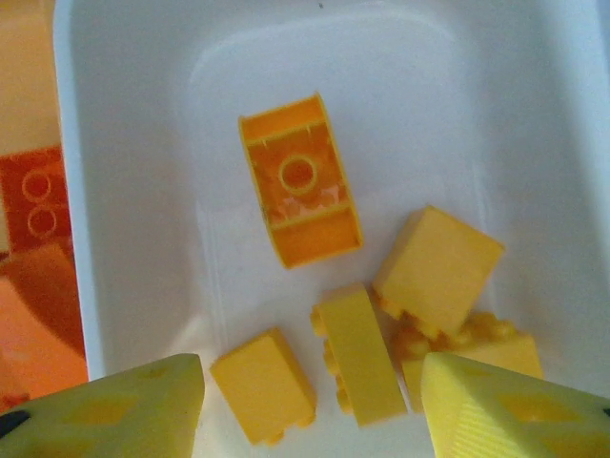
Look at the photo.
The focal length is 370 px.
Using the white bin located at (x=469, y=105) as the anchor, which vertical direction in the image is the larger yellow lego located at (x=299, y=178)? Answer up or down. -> down
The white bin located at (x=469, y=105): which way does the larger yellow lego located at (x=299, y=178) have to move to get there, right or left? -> right
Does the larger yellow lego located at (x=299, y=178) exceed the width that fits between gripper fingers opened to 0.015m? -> Yes.
